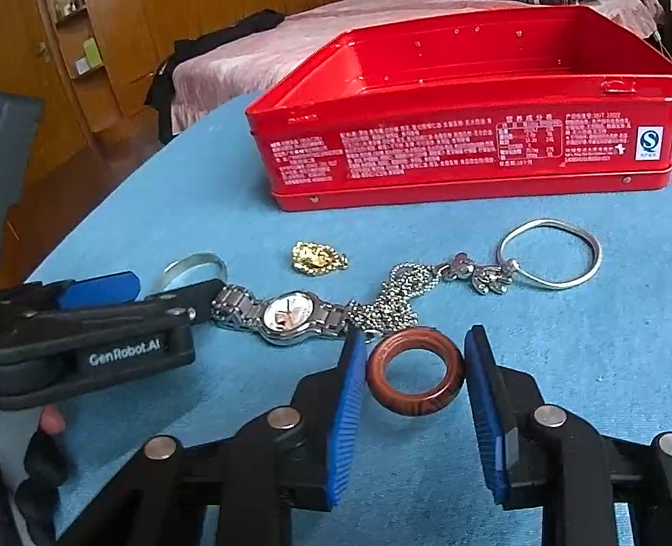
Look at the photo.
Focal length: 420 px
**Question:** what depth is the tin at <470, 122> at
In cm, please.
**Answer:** 18.8 cm

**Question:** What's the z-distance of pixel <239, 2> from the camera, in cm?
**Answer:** 277.8 cm

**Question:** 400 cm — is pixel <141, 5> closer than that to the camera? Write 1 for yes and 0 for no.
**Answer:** 1

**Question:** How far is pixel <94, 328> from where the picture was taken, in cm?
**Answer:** 12.1 cm

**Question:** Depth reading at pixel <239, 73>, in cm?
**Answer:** 100.1 cm

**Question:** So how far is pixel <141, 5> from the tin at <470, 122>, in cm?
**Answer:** 326.1 cm

